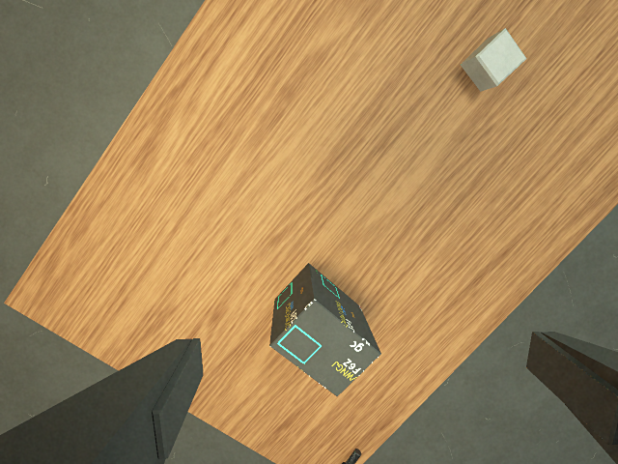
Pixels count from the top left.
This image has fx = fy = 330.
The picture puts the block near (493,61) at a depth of 23.8 cm.
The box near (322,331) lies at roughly 22.4 cm from the camera.
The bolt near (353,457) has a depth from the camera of 33.4 cm.
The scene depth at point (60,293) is 28.7 cm.
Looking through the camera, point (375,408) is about 33.2 cm away.
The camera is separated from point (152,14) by 24.5 cm.
